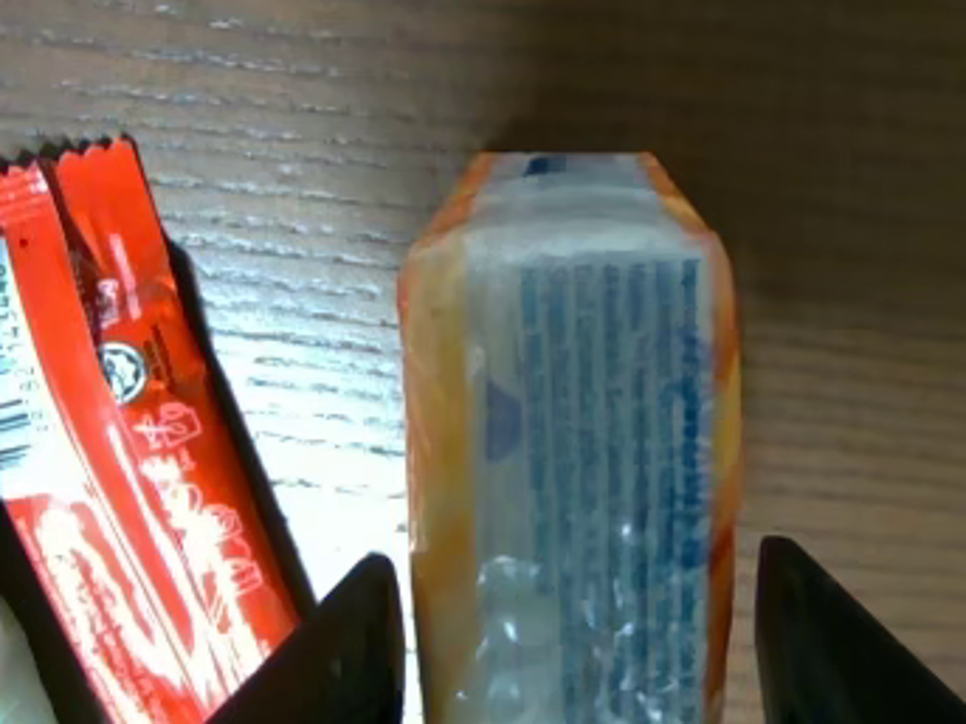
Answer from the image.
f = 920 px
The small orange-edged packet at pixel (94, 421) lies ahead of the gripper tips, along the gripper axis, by 2.7 centimeters.
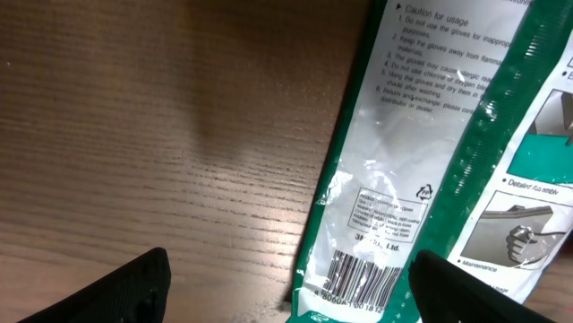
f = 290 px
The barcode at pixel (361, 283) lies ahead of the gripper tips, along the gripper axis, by 3.8 centimeters.
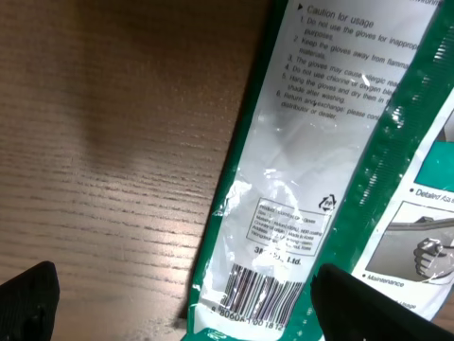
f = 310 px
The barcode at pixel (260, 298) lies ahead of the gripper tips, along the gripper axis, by 3.8 centimeters.
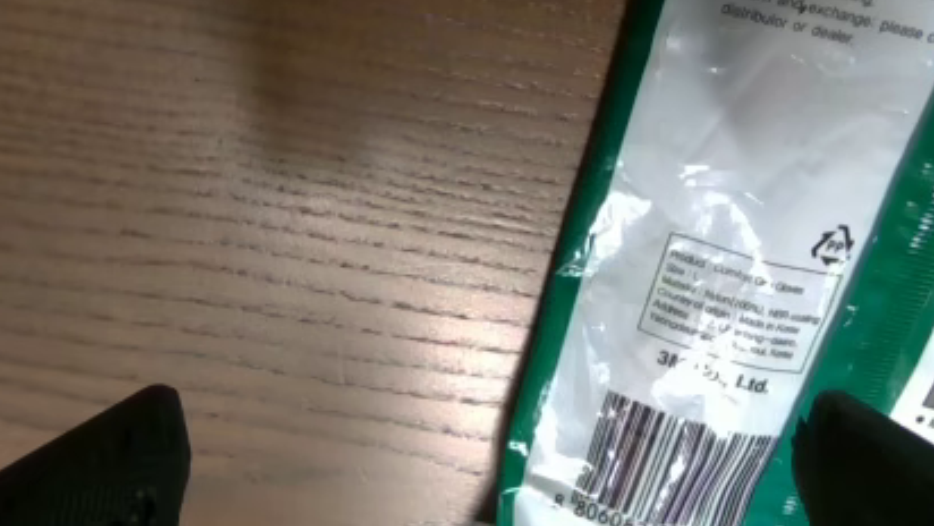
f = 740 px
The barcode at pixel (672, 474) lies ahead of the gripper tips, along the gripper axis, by 3.8 centimeters.
